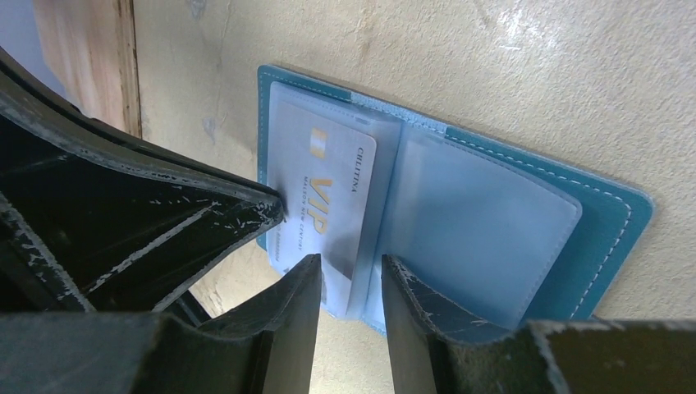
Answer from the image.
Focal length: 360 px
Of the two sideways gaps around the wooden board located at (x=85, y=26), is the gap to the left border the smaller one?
yes
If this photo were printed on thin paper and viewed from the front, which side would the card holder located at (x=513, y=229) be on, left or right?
right
